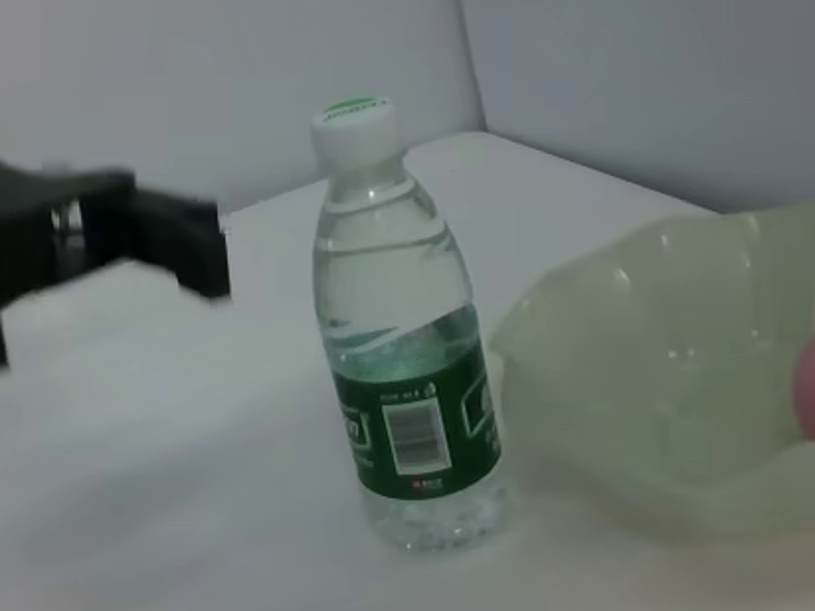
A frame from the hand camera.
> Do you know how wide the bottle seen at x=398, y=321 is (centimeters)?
5.7
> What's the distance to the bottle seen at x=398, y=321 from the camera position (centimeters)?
43.3
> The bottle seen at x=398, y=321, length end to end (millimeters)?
180
